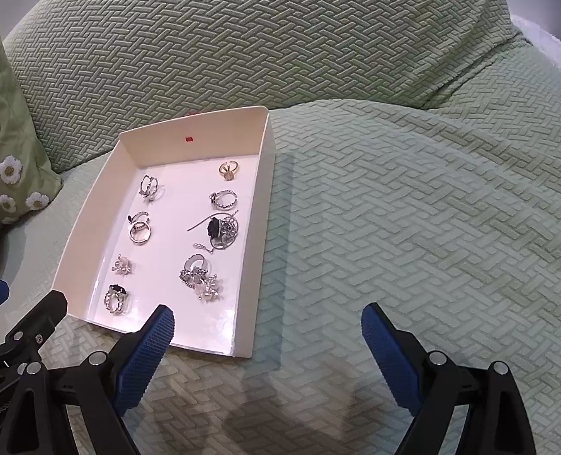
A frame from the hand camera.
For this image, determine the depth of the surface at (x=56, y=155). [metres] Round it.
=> 0.30 metres
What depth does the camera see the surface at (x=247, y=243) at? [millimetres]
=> 146 millimetres
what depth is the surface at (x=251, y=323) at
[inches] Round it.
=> 6 inches
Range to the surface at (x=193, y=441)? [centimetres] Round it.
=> 12 centimetres
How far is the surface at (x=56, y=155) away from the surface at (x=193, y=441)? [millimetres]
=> 470 millimetres
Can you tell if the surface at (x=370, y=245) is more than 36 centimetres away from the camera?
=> no
